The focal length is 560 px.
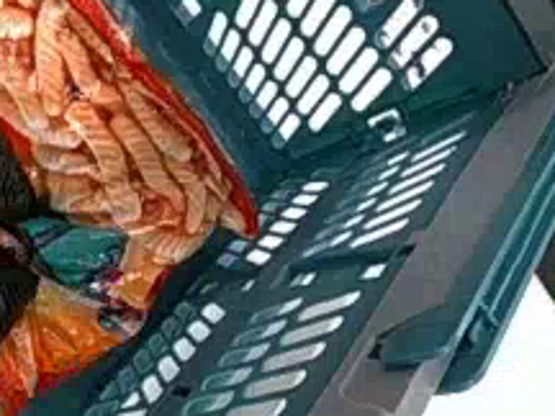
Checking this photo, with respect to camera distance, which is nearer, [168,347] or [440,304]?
[440,304]

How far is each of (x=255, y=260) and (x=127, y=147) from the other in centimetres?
10.0

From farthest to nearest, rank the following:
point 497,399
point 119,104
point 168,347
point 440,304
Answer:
point 497,399
point 168,347
point 119,104
point 440,304

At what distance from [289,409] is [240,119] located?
0.201 meters

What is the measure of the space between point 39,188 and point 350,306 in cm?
12.2

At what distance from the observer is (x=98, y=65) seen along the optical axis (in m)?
0.205

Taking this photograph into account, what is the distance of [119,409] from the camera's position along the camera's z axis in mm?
254

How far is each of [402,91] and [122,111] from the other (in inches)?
5.72

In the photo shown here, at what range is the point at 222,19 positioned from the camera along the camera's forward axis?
0.298 m

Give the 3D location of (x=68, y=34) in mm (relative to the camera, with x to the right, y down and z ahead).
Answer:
(-77, -64, 200)

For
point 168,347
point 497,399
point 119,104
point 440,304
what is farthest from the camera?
point 497,399

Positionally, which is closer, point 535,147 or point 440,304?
point 440,304

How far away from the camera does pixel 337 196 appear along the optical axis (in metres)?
0.288

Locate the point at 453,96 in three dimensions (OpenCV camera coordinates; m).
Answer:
(0.082, -0.053, 0.278)

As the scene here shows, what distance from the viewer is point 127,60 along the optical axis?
0.210 meters

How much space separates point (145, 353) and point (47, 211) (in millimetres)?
108

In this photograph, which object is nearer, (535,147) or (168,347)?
(535,147)

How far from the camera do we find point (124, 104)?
210 millimetres

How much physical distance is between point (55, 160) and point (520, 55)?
0.198 meters

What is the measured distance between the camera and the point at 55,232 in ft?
0.677

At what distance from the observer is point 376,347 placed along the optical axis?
0.166m

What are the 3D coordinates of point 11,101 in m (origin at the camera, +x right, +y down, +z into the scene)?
(-0.096, -0.039, 0.194)

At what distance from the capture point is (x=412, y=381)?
147 mm
